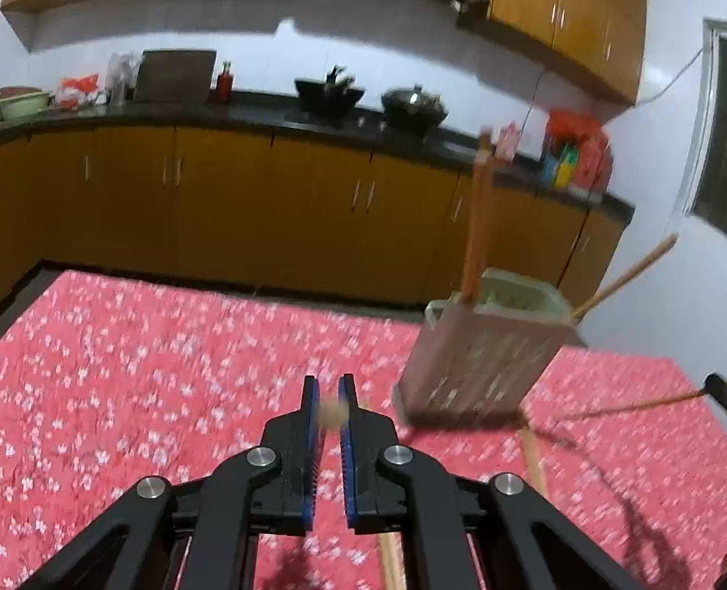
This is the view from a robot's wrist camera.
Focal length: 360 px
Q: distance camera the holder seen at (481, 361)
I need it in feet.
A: 0.9
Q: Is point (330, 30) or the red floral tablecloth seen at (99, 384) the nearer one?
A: red floral tablecloth seen at (99, 384)
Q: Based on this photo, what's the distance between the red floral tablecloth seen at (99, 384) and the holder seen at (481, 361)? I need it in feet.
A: 1.1
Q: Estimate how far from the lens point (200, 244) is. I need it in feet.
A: 4.5
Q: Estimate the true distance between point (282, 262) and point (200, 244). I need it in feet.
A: 1.2
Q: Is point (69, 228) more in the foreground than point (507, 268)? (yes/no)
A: Yes
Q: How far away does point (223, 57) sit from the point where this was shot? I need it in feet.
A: 4.7
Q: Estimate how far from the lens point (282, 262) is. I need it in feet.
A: 4.8
